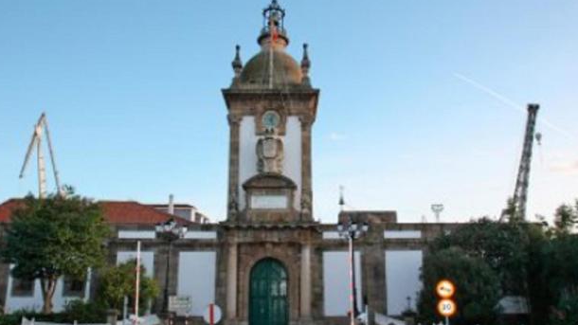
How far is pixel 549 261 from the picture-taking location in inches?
1058

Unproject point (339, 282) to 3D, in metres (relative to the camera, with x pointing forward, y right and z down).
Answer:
(29.82, 2.55, 6.04)

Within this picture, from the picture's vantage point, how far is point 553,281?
26516 mm

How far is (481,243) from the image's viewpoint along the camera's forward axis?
27.9m

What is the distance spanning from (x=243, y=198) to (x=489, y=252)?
12318 millimetres

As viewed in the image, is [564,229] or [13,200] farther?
[13,200]

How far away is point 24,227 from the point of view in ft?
86.8

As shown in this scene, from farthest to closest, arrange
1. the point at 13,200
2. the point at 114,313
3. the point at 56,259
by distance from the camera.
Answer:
the point at 13,200 → the point at 56,259 → the point at 114,313

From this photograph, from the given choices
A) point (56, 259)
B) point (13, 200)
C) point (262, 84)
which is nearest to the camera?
point (56, 259)

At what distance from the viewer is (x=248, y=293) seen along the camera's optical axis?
96.0 ft

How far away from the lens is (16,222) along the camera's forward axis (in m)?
26.8

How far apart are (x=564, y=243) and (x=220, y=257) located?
16.1 m

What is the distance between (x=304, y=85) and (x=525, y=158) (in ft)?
124

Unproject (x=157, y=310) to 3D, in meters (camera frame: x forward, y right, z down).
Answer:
(29.32, -6.47, 7.29)

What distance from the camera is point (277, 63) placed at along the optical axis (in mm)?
32963

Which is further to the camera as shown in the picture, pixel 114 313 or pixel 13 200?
pixel 13 200

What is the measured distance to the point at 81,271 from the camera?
26760 mm

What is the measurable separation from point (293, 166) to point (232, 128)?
382 centimetres

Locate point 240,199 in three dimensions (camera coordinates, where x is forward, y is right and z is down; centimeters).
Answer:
(3063, -251, 190)

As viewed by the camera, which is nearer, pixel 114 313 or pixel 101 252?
pixel 114 313

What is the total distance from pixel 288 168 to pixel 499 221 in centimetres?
1085

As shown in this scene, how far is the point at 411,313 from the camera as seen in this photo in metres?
28.1

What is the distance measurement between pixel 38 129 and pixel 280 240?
50678 mm
